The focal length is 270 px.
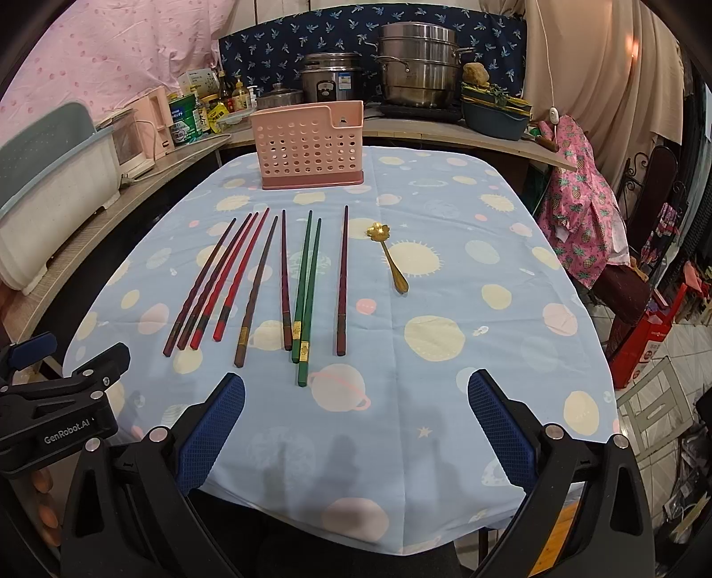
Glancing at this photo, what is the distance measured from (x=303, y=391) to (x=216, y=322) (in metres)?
0.12

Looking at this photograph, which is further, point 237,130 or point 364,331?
point 237,130

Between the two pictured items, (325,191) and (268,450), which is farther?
(325,191)

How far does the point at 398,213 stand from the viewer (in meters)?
0.38

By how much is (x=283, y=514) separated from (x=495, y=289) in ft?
0.95

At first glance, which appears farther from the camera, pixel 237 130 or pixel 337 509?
pixel 237 130

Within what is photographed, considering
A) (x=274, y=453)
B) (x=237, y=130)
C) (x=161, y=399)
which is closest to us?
(x=274, y=453)

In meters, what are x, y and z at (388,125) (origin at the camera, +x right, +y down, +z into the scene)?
(0.089, -0.507, 0.689)

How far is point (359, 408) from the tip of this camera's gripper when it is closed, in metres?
0.08

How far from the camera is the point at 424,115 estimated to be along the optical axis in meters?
0.74

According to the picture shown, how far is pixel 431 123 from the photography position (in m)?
0.74

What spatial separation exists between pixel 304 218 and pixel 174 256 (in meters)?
0.20

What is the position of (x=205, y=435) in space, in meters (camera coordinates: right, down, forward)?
(-0.051, 0.046, 0.074)

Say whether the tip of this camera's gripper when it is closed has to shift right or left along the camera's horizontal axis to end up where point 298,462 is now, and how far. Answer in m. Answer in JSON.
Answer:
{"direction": "left", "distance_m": 0.043}

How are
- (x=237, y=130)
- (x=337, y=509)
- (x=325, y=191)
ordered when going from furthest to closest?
1. (x=237, y=130)
2. (x=325, y=191)
3. (x=337, y=509)

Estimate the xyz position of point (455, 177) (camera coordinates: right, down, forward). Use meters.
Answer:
(0.191, -0.238, 0.480)

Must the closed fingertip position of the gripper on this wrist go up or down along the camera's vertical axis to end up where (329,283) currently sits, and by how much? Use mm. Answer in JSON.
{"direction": "up", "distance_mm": 52}

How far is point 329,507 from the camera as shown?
0.14m

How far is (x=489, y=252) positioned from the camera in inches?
12.58

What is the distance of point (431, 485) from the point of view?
0.503 ft

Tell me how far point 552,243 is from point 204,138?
1.33 metres

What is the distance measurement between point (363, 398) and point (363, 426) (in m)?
0.02

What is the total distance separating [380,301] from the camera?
10.57 inches

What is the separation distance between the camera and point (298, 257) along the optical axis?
0.32m

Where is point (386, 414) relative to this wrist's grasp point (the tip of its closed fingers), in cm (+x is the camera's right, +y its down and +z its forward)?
(2.0, 5.0, 6.3)

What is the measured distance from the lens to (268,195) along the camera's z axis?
0.43m

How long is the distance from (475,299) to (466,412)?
0.400ft
